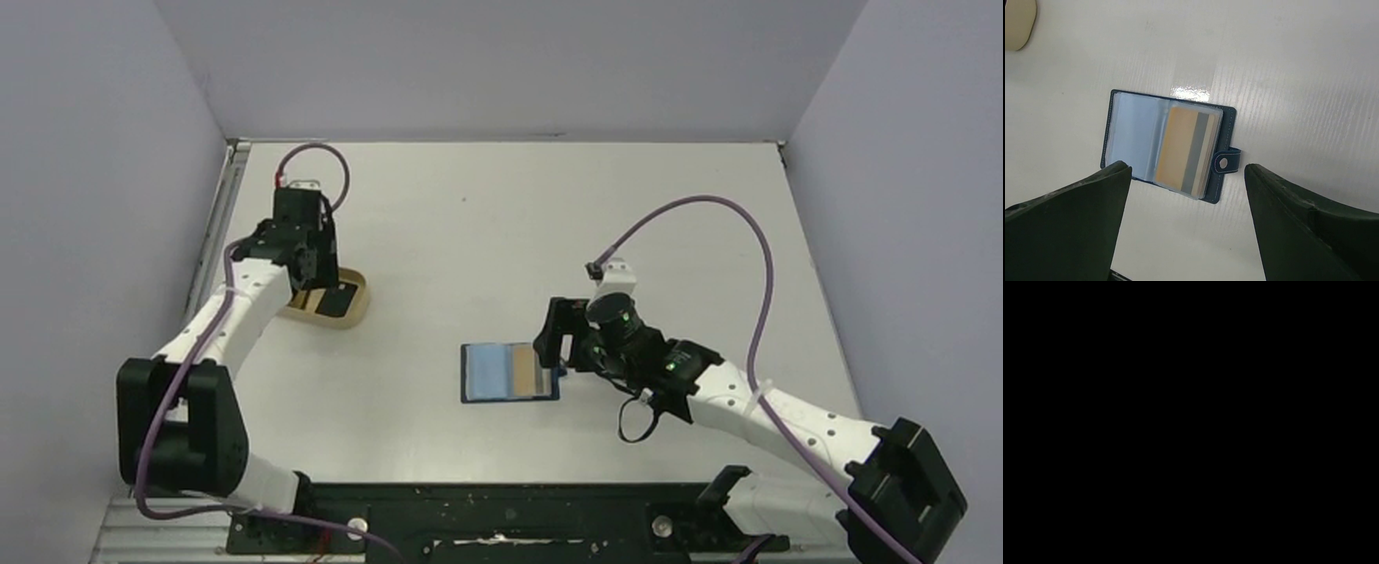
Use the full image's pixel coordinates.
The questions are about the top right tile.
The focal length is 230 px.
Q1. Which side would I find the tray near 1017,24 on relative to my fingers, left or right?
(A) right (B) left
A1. B

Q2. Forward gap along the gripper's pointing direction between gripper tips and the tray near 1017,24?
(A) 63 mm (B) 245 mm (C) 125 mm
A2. B

